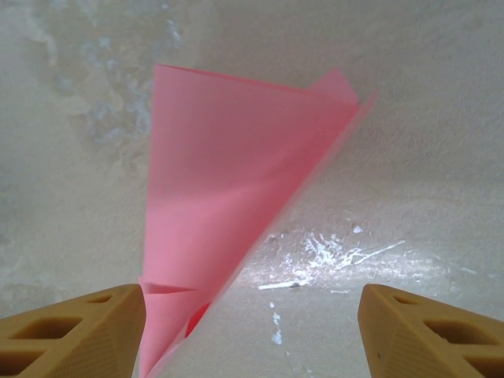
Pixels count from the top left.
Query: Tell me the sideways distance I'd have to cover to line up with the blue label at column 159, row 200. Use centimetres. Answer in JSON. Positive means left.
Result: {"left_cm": null}
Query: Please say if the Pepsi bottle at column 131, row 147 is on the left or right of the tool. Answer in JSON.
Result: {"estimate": null}
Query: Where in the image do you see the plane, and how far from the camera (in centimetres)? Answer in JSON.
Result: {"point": [228, 205], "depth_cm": 15.4}
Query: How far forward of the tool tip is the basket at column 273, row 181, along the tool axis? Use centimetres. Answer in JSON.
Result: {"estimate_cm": null}
